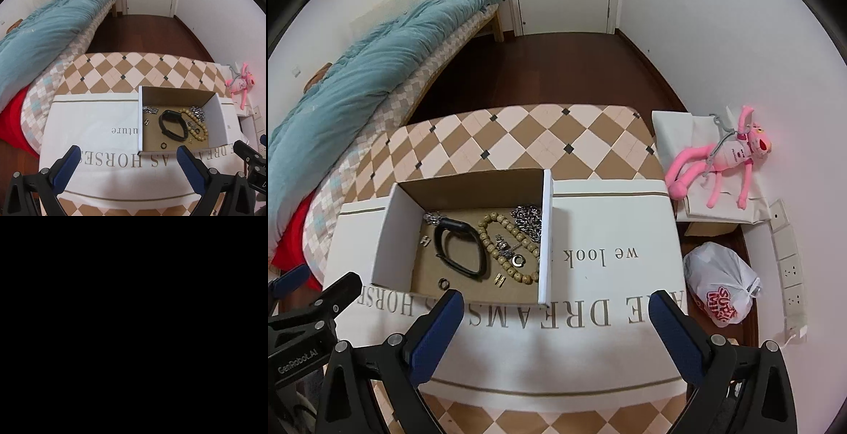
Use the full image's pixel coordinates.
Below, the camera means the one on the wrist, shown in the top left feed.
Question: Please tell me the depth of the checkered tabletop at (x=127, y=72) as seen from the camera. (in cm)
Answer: Approx. 32.3 cm

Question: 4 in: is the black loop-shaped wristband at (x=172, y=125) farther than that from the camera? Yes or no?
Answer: Yes

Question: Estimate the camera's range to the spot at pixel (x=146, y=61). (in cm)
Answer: Approx. 34.6 cm

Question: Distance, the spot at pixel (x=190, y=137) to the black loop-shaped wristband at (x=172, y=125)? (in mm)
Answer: Approx. 50 mm

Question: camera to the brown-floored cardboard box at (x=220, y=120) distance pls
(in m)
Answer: Approx. 0.196 m

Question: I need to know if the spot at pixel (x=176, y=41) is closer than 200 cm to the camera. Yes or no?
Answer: Yes

